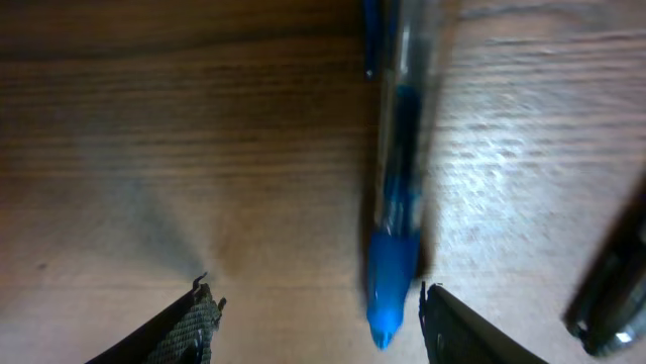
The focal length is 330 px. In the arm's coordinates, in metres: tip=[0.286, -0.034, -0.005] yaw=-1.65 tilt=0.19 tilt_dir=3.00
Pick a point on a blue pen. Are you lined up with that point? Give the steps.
Blue pen: at (394, 253)
Going straight down, the gripper lands at: (319, 280)
Gap right in the image: about 0.020 m
Gap up in the image: about 0.019 m
Image right, in the arm's axes = (cos(yaw), sin(yaw)) = (cos(-1.65), sin(-1.65)) = (-0.079, -0.997)
Image up, in the arm's axes = (-sin(yaw), cos(yaw)) = (0.997, -0.079)
Move = gap right * image right + gap up * image up = 0.020 * (-0.079, -0.997) + 0.019 * (0.997, -0.079) = (0.017, -0.021) m
Goal = tip + move = (0.286, -0.034) + (0.017, -0.021) = (0.303, -0.055) m
Distance to move = sqrt(0.017^2 + (-0.021)^2) = 0.027 m
Lined up (within 0.02 m)? 0.027 >= 0.02, so no
